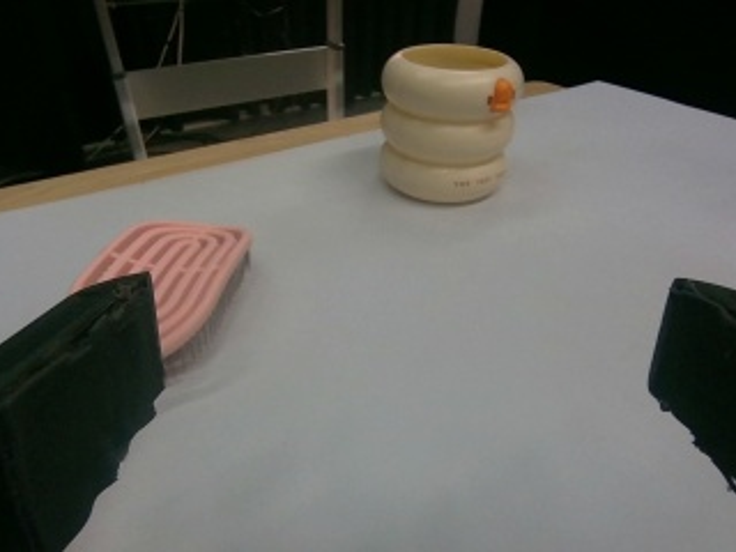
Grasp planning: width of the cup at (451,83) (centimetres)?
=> 9.7 centimetres
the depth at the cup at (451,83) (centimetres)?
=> 33.3 centimetres
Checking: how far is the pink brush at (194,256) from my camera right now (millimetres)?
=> 272 millimetres
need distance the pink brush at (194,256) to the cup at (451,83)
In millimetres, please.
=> 202 millimetres
